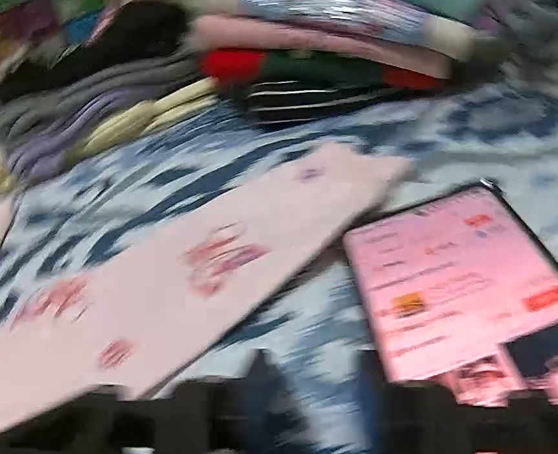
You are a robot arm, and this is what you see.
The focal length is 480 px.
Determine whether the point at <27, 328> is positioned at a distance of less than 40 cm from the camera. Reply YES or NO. YES
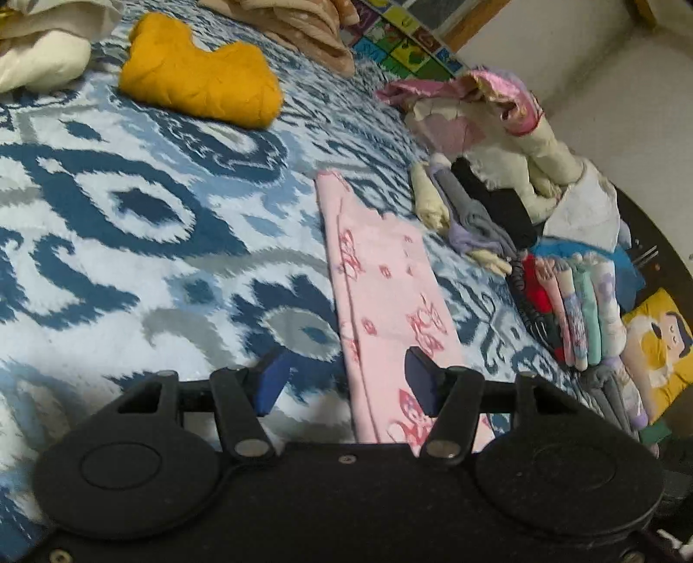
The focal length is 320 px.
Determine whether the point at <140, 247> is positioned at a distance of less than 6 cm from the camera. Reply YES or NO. NO
